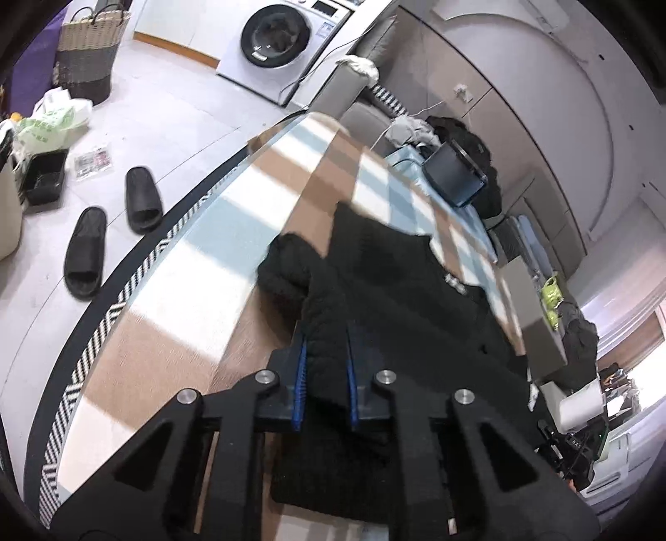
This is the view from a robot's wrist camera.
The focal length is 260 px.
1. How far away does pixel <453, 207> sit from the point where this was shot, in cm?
104.7
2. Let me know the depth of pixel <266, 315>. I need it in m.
0.187
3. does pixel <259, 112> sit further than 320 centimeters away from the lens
no
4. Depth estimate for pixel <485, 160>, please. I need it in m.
1.474
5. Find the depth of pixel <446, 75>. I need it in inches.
63.7
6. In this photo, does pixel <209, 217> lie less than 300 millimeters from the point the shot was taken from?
yes
